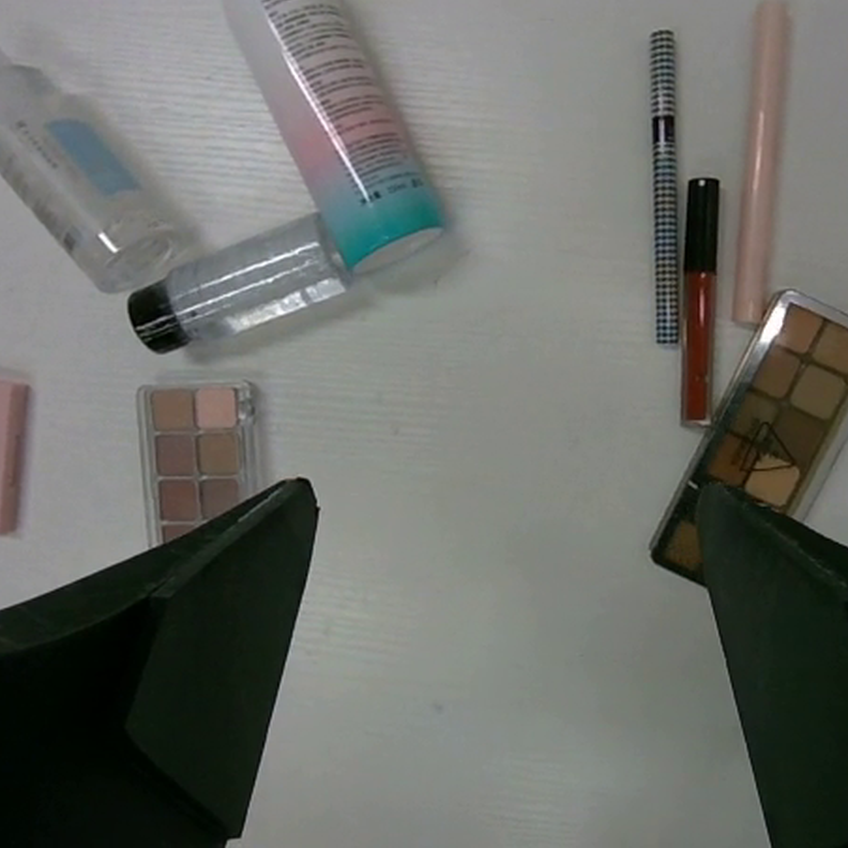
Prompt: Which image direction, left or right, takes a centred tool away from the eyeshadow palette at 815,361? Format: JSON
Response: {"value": "left"}

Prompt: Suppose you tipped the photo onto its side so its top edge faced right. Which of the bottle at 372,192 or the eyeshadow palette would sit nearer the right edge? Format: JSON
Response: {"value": "the bottle"}

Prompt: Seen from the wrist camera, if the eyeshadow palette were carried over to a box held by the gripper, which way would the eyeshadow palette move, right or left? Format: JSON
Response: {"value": "left"}

